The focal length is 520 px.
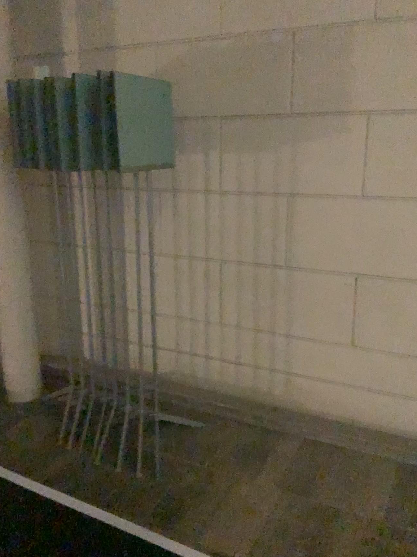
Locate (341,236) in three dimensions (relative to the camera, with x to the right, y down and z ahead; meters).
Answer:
(0.68, -0.22, 2.68)

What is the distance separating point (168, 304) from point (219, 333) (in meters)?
0.38

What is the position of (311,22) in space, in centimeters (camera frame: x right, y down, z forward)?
(50, -124, 249)

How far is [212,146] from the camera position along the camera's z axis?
9.46 ft

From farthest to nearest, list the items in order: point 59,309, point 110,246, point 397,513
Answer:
point 59,309, point 110,246, point 397,513

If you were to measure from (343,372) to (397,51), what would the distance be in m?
1.63

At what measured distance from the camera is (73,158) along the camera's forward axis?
2311 mm

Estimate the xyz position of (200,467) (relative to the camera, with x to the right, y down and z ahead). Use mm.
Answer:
(-40, 914, 2522)

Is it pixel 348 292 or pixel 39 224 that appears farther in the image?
pixel 39 224

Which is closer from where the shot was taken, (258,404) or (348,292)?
(348,292)

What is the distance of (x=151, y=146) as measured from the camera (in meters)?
2.38

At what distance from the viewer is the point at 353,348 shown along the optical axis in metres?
2.79

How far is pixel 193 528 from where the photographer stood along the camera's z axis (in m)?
2.10

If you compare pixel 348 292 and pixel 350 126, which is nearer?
pixel 350 126

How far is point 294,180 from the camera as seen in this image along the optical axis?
8.91 feet

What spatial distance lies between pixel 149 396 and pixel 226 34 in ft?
6.93

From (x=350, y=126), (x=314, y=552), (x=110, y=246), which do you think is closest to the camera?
(x=314, y=552)

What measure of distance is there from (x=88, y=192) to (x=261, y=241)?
1.17 m

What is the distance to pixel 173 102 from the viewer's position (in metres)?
2.90

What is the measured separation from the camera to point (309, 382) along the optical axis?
116 inches

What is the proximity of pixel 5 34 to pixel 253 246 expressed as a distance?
175cm

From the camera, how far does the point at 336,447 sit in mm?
2652

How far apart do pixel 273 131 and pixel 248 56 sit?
406 mm
